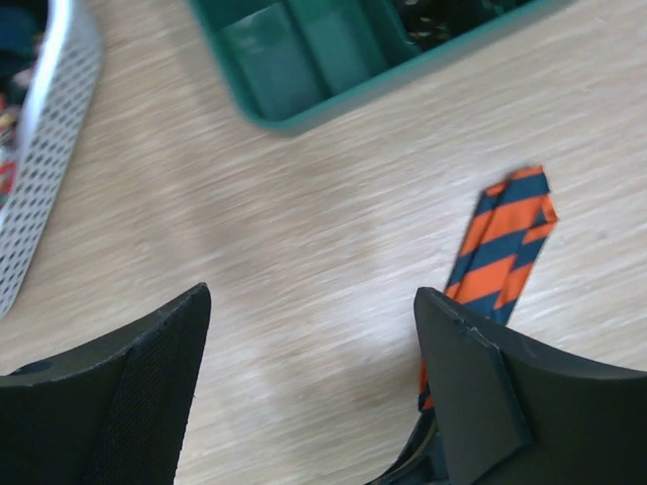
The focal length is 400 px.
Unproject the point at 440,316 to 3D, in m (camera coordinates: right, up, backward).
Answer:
(0.035, -0.022, -0.119)

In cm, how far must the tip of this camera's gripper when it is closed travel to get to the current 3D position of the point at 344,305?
20.4

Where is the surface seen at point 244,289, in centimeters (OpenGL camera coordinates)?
(-7.0, -3.9, -34.9)

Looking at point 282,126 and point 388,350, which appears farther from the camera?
point 388,350

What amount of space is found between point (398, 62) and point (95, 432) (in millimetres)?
308

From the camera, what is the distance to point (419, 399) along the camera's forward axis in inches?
13.63

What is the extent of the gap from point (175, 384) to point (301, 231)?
0.796 ft

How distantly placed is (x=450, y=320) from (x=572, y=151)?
309 millimetres

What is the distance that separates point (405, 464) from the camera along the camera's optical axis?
24.0 centimetres

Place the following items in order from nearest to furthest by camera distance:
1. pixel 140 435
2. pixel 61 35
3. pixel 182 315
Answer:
pixel 140 435 → pixel 182 315 → pixel 61 35

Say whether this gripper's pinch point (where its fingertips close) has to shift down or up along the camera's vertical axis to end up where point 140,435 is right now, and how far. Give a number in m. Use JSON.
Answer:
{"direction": "down", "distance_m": 0.024}

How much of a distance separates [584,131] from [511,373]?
34.5cm

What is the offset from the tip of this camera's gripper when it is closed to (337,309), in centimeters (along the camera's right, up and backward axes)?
(1.5, -3.9, -20.0)

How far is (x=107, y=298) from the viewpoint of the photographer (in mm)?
350

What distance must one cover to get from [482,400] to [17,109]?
30.8 centimetres

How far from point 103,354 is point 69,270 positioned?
1.057 feet

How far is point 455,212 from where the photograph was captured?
34.4 centimetres

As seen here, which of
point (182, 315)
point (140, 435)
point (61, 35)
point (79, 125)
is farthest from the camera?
point (79, 125)

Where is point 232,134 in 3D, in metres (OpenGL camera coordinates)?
(-0.080, 0.095, -0.341)

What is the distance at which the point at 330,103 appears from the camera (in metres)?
0.26

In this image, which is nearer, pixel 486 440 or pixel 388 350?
pixel 486 440

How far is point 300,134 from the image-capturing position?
34.0cm

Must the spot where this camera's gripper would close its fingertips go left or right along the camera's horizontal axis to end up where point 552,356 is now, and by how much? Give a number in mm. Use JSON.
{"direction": "right", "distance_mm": 50}

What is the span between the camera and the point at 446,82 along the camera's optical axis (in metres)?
0.34

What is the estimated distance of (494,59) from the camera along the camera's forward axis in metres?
0.34

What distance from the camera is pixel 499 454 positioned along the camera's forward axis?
0.08m

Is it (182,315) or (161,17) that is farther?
(161,17)
